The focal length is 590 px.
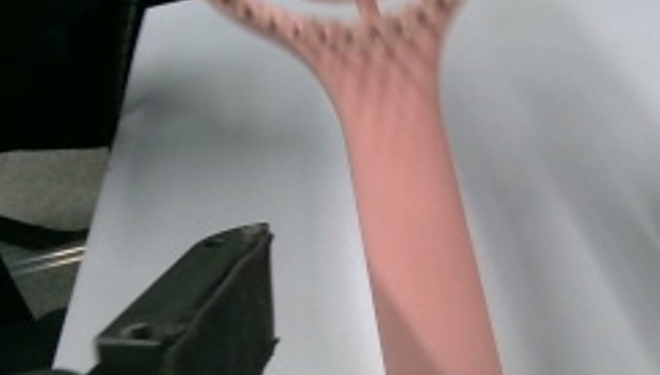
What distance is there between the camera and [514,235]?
24.5cm

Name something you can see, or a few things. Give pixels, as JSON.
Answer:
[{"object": "handle", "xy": [430, 286]}]

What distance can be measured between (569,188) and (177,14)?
35.1 centimetres

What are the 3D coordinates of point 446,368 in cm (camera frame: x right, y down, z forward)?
(2.5, 3.9, 12.4)

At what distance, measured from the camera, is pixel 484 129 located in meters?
0.302

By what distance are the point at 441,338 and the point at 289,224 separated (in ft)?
0.542

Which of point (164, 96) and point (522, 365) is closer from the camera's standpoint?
point (522, 365)

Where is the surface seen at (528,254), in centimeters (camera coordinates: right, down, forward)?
(8.2, 2.8, 23.6)

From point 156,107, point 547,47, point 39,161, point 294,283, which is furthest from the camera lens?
point 39,161

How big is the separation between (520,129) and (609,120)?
0.149 ft

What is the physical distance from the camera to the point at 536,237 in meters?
0.240

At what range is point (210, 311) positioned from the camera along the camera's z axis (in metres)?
0.076

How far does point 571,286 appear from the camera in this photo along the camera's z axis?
0.218m

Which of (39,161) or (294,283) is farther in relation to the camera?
(39,161)

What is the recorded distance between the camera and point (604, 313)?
0.206m

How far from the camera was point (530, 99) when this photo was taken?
0.312 meters

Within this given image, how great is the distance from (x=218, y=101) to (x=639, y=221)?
25.4 cm

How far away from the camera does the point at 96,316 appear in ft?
0.882
